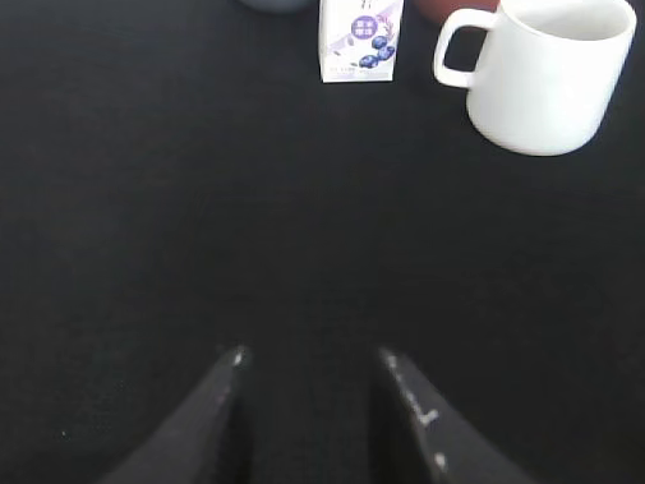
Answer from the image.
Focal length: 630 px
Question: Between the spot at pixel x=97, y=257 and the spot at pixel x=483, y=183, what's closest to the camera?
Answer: the spot at pixel x=97, y=257

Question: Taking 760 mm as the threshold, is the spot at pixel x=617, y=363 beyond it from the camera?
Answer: no

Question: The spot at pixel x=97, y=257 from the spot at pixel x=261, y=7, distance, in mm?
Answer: 285 mm

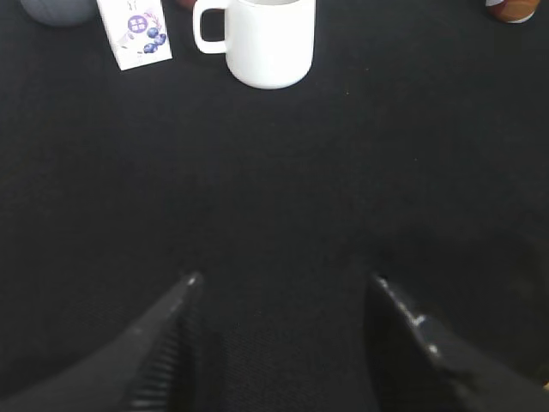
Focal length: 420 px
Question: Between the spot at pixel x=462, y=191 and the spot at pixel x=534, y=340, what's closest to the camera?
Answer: the spot at pixel x=534, y=340

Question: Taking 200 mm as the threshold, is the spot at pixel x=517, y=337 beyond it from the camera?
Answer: yes

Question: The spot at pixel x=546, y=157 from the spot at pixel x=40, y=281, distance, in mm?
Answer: 416 mm

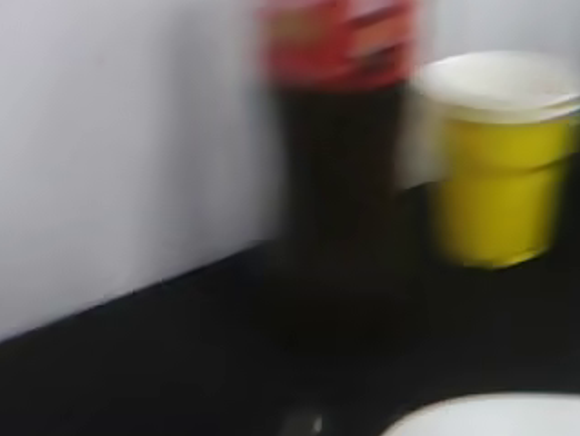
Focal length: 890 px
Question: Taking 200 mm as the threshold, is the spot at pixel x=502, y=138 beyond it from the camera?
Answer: yes

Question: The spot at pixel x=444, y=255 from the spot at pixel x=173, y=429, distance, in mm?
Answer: 171 mm

